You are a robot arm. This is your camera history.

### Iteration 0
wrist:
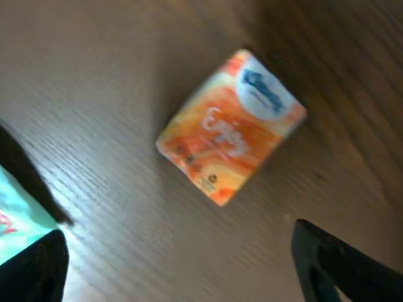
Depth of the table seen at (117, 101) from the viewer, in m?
0.163 m

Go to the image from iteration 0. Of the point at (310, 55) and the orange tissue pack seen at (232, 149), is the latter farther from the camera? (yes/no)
No


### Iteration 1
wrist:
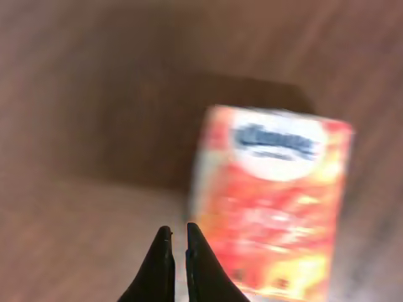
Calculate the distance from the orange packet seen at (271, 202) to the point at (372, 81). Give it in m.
0.084 m


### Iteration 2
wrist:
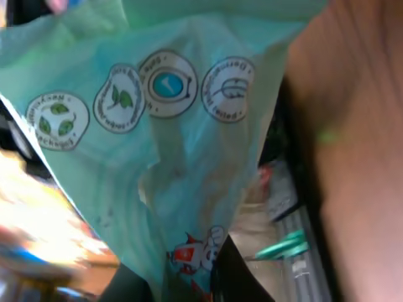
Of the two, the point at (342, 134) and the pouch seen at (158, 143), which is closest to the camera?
The pouch seen at (158, 143)

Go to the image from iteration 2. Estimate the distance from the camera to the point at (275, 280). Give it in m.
0.344 m

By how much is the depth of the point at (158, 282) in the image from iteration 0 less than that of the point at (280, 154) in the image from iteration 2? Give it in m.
0.185 m


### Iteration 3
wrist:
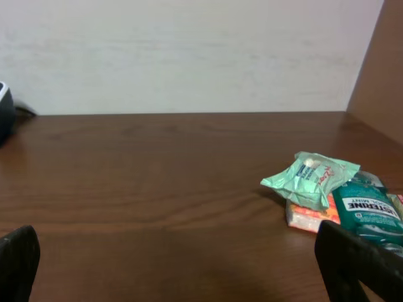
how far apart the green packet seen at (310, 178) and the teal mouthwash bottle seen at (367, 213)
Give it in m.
0.072 m

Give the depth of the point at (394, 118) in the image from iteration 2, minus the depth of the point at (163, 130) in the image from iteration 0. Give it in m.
0.065 m

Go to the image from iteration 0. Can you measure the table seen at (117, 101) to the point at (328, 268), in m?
0.136 m

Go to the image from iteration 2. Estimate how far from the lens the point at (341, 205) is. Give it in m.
0.281 m

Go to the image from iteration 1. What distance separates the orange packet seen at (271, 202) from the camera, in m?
0.098 m

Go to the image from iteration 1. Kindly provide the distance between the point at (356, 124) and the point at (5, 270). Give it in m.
0.201 m

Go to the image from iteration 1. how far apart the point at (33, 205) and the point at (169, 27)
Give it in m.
0.120 m

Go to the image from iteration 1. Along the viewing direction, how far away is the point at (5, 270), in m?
0.142 m

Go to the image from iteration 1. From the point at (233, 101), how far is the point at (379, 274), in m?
0.108 m

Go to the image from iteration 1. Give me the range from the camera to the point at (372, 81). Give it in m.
0.137 m

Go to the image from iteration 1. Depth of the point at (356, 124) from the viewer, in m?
0.138 m

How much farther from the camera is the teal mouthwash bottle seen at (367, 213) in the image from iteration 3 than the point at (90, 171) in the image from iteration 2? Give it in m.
0.266 m

